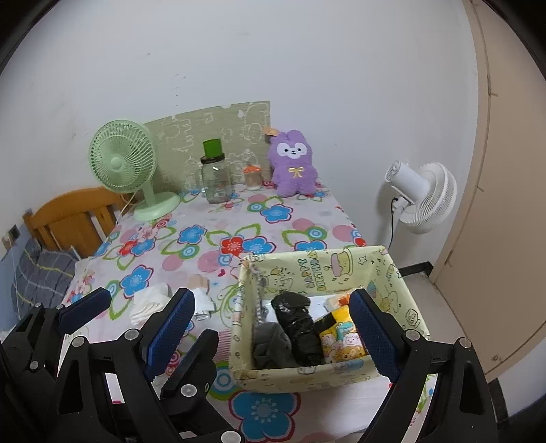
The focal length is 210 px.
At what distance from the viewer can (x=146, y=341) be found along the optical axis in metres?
0.064

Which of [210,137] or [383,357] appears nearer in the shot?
[383,357]

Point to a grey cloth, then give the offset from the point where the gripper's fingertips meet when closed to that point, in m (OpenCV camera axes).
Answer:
(270, 344), offset (-0.002, 0.081, 0.071)

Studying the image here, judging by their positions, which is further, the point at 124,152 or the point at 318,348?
the point at 124,152

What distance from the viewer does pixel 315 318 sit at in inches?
11.13

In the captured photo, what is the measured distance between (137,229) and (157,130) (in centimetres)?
34.6

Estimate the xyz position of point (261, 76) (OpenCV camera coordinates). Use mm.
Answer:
(-30, -493, 526)

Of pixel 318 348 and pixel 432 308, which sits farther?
pixel 432 308

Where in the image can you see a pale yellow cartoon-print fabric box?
(307, 269)

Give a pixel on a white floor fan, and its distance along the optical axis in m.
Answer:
[423,198], 0.590 m

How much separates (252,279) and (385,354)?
21.2 cm

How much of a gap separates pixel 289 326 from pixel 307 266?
0.267 feet

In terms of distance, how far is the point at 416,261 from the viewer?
1125mm

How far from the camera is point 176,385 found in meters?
0.064

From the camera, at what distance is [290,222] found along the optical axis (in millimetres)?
505

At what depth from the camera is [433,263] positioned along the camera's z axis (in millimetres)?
1119

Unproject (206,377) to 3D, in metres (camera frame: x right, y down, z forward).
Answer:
(-0.030, 0.068, 0.079)

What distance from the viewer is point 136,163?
43.6 cm

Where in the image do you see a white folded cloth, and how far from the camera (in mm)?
(150,303), 269 mm

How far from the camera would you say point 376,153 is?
0.702 metres

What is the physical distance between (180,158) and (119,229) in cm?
32.1
